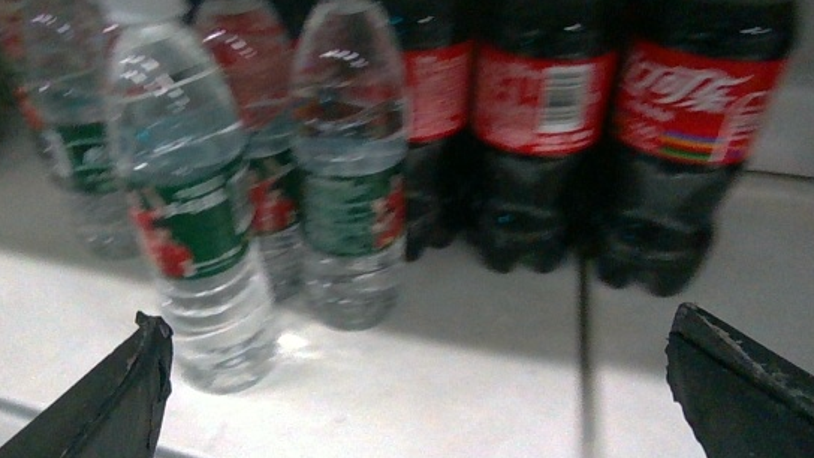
<question>Compute the position of the carried bottle relative to the camera in metres. Axis convention: x right, y down, z forward.</question>
<answer>(-0.076, -0.025, 0.254)</answer>
<question>Find the green wrap label in the camera frame (x right, y down, z forward) and report its coordinates in metres.</question>
<answer>(-0.003, 0.008, 0.323)</answer>
